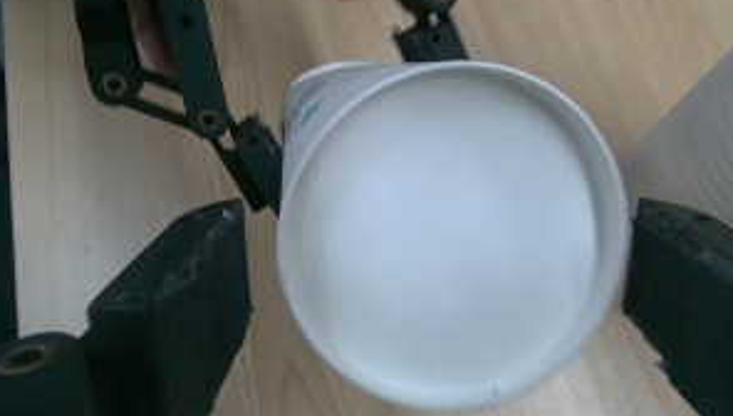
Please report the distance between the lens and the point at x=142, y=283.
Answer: 0.071 meters
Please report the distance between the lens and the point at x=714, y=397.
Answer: 0.075 meters
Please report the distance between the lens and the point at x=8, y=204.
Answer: 0.290 meters
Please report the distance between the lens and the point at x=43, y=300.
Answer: 0.222 meters
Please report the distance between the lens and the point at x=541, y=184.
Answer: 0.108 meters
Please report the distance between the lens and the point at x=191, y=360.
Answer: 0.076 meters
